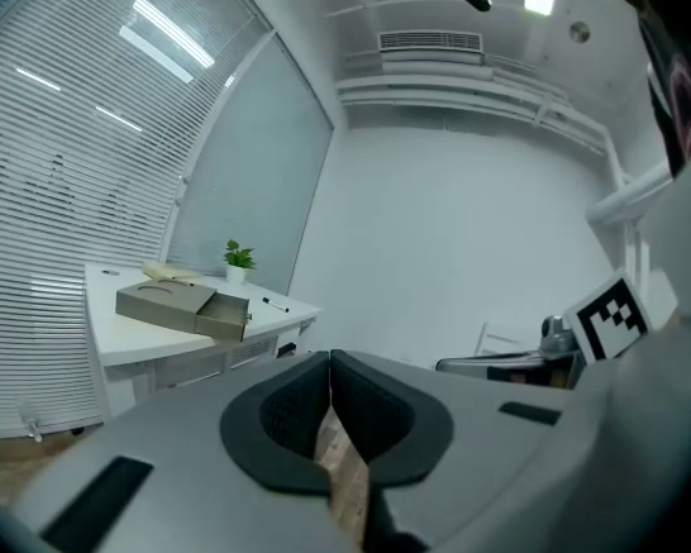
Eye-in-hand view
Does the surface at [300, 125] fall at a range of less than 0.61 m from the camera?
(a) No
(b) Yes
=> a
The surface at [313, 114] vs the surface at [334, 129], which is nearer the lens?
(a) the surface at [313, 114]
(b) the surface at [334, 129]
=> a
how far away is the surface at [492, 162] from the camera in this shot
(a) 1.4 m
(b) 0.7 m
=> a
